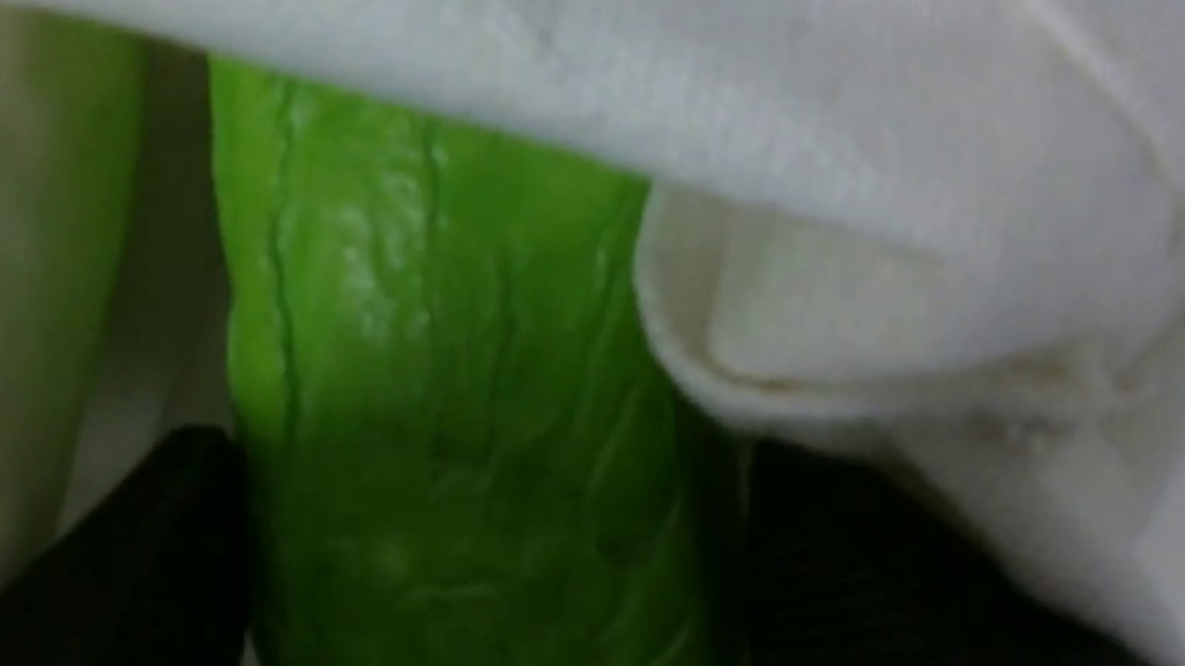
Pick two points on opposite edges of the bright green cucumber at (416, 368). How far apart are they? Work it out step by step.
True span ≈ 3.2 cm
Opposite edges: (231, 381), (646, 352)
Span in pixels = sqrt((646 - 231)^2 + (381 - 352)^2) = 416 px
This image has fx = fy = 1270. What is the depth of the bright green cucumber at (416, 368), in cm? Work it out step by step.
Depth = focal length * true span / span in pixels = 1270 * 3.2 / 416 = 9.8 cm
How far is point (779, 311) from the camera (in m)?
0.09
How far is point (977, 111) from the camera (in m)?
0.08
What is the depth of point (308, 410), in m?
0.10
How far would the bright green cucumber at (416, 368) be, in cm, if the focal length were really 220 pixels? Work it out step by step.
Depth = focal length * true span / span in pixels = 220 * 3.2 / 416 = 1.7 cm
